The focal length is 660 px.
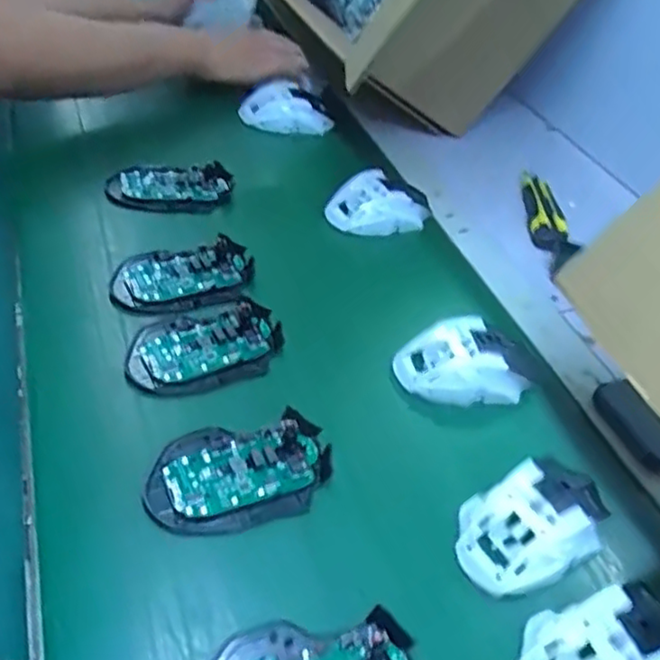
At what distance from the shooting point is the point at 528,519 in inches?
15.89

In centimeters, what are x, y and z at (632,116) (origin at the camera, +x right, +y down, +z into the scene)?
(41.4, -29.2, 90.5)

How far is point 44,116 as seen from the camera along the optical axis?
70.8 cm

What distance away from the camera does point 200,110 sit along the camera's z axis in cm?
82.9

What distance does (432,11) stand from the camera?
70.2 cm

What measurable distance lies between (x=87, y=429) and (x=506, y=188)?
59.8cm

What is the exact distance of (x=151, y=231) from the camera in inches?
23.75

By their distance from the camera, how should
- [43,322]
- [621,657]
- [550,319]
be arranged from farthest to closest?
1. [550,319]
2. [43,322]
3. [621,657]

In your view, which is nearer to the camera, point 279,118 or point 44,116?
point 44,116

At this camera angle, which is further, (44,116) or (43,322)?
(44,116)

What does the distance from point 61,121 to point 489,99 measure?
52.3 centimetres

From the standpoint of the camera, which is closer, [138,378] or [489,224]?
[138,378]

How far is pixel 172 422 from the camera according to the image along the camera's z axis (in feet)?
1.464

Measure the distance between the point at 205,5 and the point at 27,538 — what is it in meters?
0.746

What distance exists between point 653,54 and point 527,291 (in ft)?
1.479

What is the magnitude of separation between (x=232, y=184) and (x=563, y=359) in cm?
36.9

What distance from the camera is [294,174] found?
709 millimetres

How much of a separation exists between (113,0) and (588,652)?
2.445 ft

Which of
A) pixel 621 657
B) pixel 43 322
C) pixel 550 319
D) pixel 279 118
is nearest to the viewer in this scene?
pixel 621 657

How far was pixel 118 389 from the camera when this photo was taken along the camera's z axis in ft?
1.525

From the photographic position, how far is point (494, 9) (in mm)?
751

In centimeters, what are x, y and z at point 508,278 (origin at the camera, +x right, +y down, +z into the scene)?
(17.4, -5.0, 64.2)

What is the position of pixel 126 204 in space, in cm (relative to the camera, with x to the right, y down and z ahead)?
(-19.1, -11.8, 62.2)
